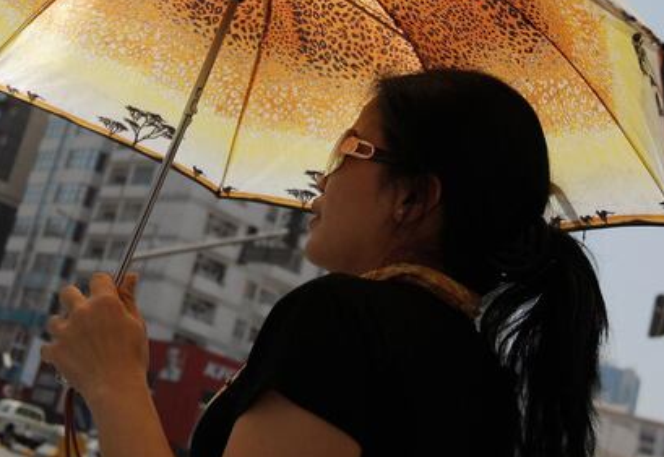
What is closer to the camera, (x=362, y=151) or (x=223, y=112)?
(x=362, y=151)

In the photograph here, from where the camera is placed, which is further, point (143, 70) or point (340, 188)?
point (143, 70)

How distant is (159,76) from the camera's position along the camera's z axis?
3.25 meters

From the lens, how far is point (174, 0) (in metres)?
3.24

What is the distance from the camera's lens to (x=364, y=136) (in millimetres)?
1745

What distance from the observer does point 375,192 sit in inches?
67.0

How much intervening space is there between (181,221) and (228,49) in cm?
6257

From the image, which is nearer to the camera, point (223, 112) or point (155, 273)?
point (223, 112)

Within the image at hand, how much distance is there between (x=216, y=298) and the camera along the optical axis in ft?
214

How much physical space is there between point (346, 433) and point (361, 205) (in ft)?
1.64

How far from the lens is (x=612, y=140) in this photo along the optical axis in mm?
2873

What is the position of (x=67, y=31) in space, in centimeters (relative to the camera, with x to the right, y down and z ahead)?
(-79, -59, 321)

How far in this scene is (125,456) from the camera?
1.39 m

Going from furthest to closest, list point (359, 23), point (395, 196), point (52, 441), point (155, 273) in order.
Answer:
point (155, 273), point (52, 441), point (359, 23), point (395, 196)

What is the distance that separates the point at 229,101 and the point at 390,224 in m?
1.72

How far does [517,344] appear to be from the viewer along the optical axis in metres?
1.81

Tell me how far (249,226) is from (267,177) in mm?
65497

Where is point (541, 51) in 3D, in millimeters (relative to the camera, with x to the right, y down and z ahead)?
(538, -459, 2863)

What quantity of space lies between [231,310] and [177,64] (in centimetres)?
6329

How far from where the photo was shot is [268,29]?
327cm

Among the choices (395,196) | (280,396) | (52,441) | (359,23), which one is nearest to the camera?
(280,396)

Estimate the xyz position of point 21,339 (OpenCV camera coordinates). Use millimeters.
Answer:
(-20346, 7324, 71401)

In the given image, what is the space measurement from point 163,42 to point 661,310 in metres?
16.9
